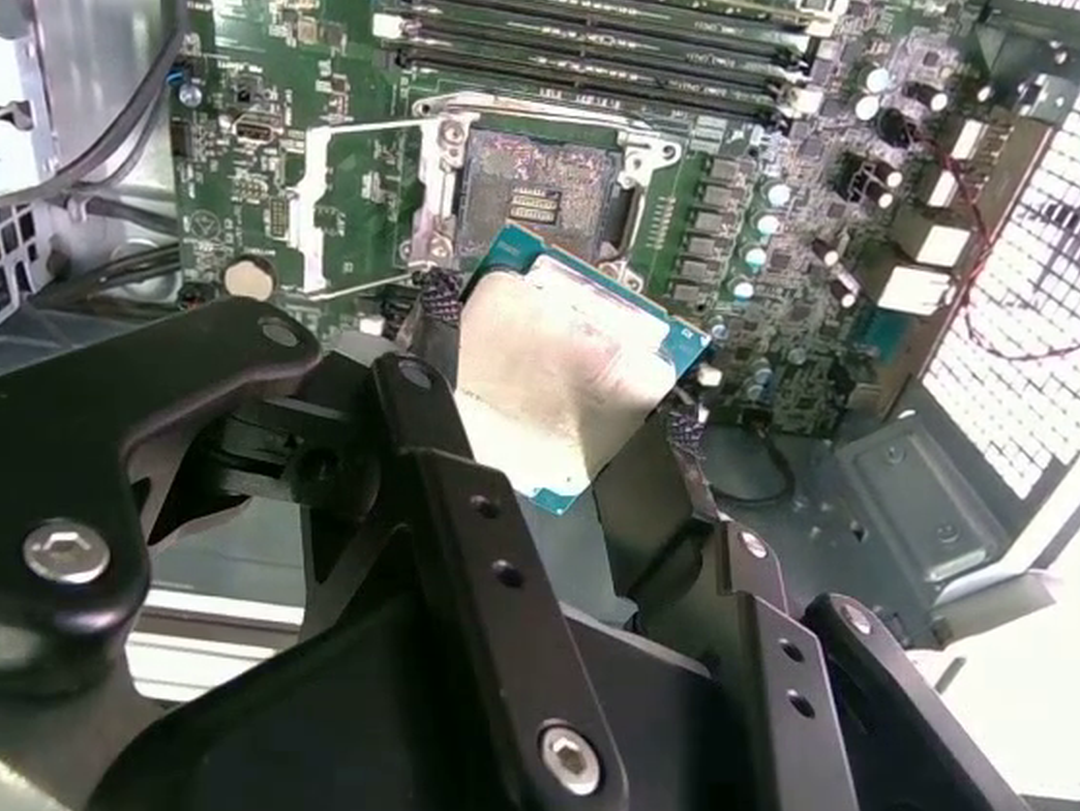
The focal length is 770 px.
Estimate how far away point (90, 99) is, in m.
0.300
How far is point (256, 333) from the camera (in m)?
0.102
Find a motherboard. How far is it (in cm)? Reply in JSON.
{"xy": [711, 136], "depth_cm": 28.8}
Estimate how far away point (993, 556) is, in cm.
23.7
